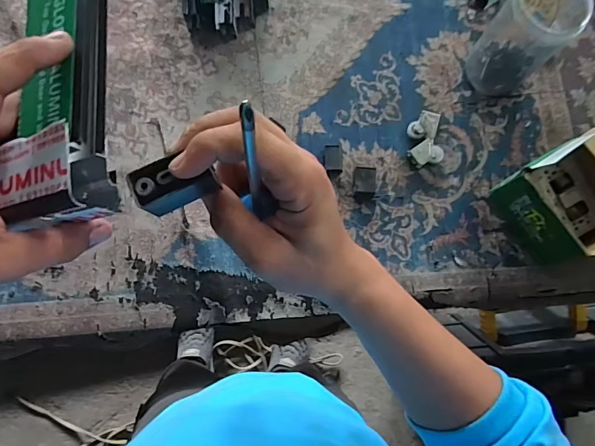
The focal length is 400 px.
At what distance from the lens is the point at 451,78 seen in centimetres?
69.8

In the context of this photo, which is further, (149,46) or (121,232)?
(149,46)

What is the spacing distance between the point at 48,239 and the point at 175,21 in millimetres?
618

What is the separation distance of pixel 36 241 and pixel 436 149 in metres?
0.59

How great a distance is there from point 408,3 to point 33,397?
1.52m

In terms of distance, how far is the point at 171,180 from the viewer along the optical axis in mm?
206

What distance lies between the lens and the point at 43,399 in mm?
1277

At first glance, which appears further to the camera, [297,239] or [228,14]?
[228,14]

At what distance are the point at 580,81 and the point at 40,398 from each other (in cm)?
165.2

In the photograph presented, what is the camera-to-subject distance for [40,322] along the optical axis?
59.2 cm

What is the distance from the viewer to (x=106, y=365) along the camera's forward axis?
4.275 feet

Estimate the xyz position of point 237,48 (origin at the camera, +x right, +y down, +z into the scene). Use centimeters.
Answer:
(-10.4, -29.6, 69.8)

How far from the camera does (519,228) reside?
2.056 ft

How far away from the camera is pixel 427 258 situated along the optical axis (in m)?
0.63

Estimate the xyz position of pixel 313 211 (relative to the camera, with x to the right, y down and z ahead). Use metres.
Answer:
(0.008, -0.006, 0.216)

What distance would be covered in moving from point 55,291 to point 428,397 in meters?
0.56

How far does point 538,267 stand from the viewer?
629mm

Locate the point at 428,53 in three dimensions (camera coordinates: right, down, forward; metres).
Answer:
(0.224, -0.290, 0.707)

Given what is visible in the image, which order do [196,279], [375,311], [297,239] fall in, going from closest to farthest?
1. [297,239]
2. [375,311]
3. [196,279]

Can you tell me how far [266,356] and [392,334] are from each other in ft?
3.69

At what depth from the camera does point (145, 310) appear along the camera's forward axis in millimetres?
601

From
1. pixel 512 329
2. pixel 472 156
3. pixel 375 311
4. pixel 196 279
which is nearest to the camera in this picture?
pixel 375 311

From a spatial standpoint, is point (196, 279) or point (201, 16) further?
point (201, 16)
